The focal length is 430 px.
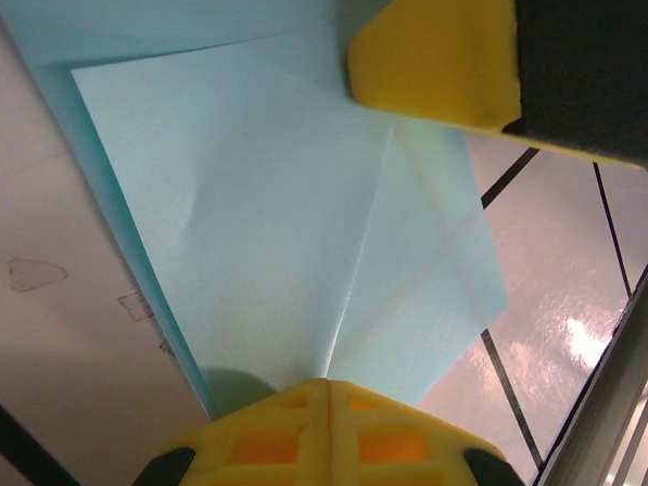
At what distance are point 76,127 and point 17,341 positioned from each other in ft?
0.111

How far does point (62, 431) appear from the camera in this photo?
2.58 inches

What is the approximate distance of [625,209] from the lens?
0.202 meters

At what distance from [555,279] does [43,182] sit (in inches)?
6.42

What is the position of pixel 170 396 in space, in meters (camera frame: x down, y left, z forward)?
(0.028, 0.027, 0.076)

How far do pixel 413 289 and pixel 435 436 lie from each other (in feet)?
0.164

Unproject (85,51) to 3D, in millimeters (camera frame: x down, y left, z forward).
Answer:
(-31, 38, 68)

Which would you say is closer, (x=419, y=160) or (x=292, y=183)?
(x=292, y=183)

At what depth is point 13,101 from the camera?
0.062 m

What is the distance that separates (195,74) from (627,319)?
0.220 m

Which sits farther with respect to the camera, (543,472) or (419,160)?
(543,472)

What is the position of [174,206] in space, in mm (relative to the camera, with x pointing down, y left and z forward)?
(-6, 27, 76)

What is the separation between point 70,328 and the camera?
6.6cm

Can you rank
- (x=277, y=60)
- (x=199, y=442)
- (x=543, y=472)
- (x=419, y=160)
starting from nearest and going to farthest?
(x=199, y=442)
(x=277, y=60)
(x=419, y=160)
(x=543, y=472)

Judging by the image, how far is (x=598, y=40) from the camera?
69mm

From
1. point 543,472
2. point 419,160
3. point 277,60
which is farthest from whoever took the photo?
point 543,472

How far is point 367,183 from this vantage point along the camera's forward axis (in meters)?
0.104

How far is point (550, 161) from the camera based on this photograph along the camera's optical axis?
0.158 meters

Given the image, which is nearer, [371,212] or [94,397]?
[94,397]

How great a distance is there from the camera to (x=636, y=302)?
0.211 metres

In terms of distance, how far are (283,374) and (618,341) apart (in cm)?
17.9

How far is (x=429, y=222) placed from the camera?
4.62 inches
